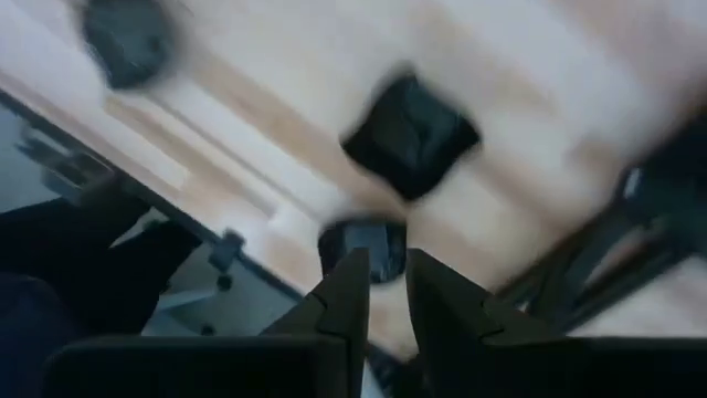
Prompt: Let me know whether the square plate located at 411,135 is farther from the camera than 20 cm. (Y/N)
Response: Y.

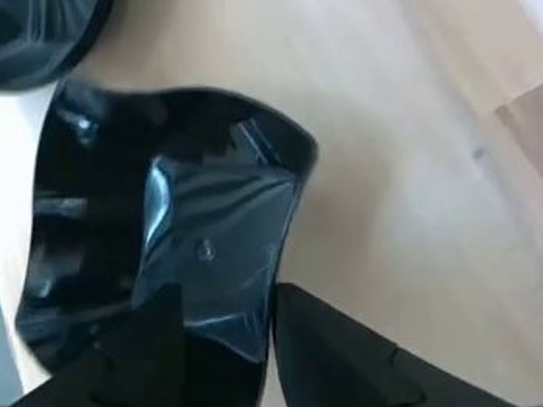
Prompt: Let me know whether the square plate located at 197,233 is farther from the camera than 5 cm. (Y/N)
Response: Y.

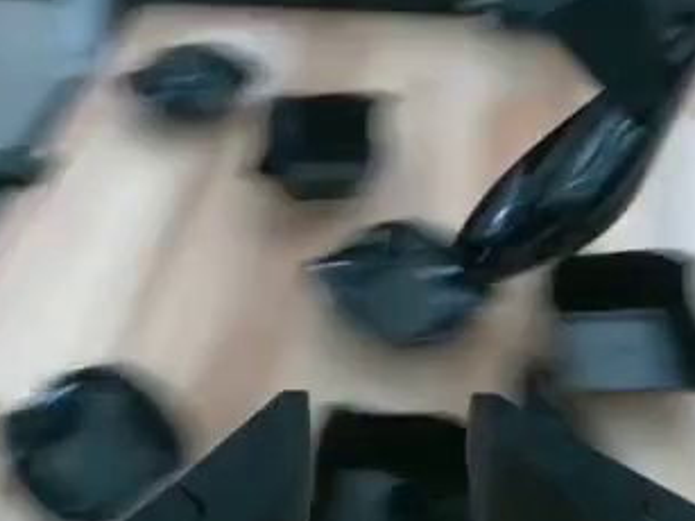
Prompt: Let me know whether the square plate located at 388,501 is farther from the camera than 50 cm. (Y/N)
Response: N.

